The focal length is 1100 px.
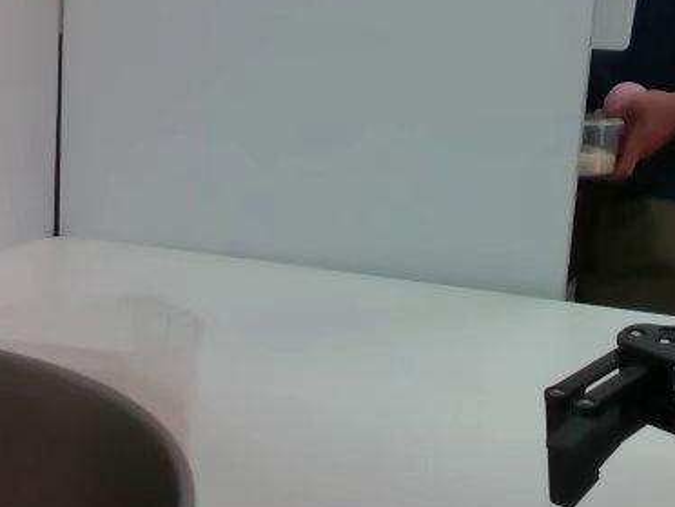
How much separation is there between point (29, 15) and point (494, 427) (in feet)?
1.615

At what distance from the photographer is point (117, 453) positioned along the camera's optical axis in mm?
323

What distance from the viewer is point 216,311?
68.6cm

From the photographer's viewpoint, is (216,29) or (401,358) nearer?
(401,358)

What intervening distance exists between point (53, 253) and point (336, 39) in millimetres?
258

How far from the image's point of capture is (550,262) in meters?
0.776

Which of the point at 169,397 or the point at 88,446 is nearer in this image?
the point at 88,446

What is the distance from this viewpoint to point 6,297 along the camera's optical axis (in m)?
0.689

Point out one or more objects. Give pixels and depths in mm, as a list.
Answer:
- cup (93, 337): 617 mm
- white panel (334, 11): 789 mm

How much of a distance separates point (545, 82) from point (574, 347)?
0.202m

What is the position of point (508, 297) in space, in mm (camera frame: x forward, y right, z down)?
(768, 120, 30)

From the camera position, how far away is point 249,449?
18.47 inches

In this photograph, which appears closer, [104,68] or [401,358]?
[401,358]

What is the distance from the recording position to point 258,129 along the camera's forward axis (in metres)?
0.823

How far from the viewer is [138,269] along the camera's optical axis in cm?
78.5

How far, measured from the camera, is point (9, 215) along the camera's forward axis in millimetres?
821

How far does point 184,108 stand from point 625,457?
471mm

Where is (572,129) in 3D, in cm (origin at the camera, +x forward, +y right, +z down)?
(75.6, 16.2, -8.5)
